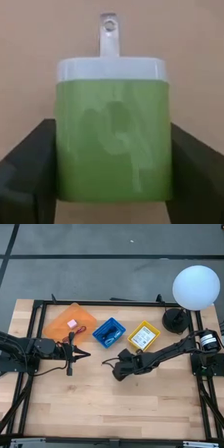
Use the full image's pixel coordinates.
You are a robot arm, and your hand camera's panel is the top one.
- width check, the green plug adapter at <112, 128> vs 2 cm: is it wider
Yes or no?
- Yes.
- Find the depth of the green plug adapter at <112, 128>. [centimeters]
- Relative to the camera, the green plug adapter at <112, 128> sits at a depth of 8.4 cm.
